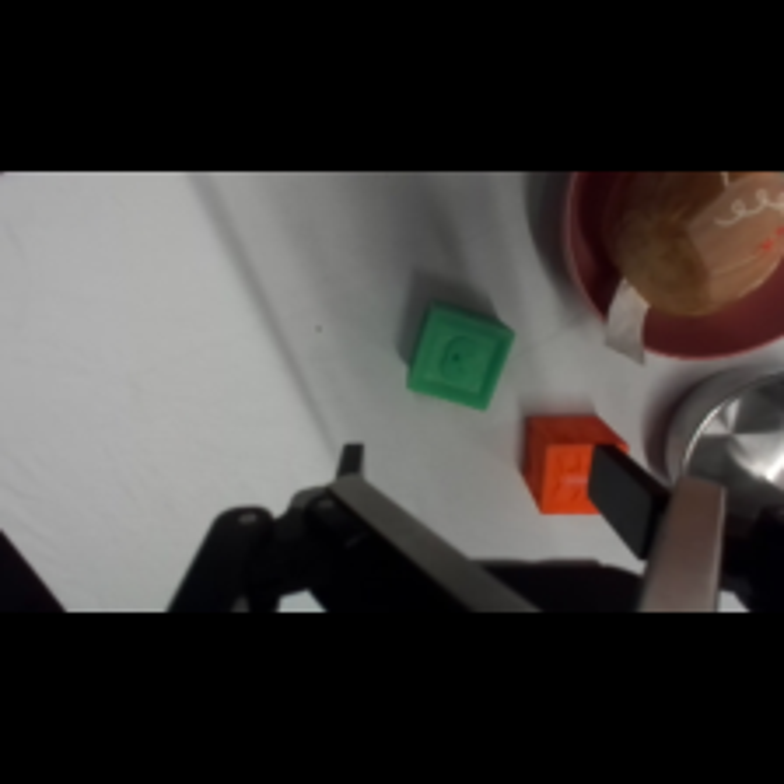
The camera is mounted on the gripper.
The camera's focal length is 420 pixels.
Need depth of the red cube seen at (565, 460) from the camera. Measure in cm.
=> About 29.2 cm.
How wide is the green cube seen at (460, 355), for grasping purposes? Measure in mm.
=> About 60 mm.
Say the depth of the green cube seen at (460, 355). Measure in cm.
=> About 27.6 cm.
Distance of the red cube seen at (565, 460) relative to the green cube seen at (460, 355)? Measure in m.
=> About 0.105 m.
